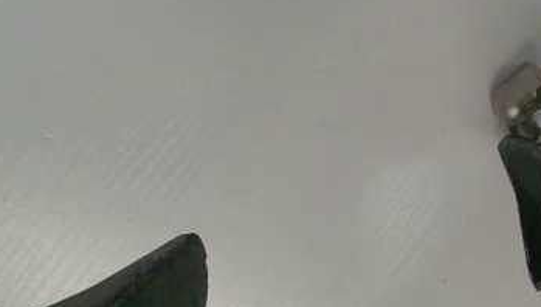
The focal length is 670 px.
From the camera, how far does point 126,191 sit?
29.1cm

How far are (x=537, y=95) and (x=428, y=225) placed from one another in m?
0.090

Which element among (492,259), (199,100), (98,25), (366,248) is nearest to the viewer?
(98,25)

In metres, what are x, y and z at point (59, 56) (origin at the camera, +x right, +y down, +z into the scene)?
(-0.075, -0.035, 0.266)

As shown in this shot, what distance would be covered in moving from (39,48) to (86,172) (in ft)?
0.168

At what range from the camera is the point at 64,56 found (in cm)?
26.6

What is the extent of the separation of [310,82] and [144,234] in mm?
97

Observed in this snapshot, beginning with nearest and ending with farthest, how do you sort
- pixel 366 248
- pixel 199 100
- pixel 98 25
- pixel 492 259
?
pixel 98 25
pixel 199 100
pixel 366 248
pixel 492 259

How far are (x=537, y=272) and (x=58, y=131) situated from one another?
0.214 metres

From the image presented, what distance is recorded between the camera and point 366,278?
34.8cm

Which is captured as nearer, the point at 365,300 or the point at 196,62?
the point at 196,62

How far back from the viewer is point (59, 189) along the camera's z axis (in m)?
0.283

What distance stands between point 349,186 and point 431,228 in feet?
0.194

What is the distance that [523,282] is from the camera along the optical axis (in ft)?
1.277

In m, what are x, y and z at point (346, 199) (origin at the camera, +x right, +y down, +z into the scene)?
(0.038, 0.023, 0.327)

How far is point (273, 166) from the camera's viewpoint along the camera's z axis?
30.8 cm

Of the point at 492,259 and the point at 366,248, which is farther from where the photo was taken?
the point at 492,259

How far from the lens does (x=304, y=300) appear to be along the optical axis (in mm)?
340

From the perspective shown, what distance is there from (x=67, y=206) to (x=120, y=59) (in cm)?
6.3

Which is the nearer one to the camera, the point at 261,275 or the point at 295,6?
the point at 295,6

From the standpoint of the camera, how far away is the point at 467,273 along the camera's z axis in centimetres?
37.0

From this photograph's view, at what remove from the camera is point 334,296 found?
345 millimetres

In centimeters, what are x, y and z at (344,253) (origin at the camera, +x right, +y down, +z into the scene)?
(3.9, 5.1, 33.8)
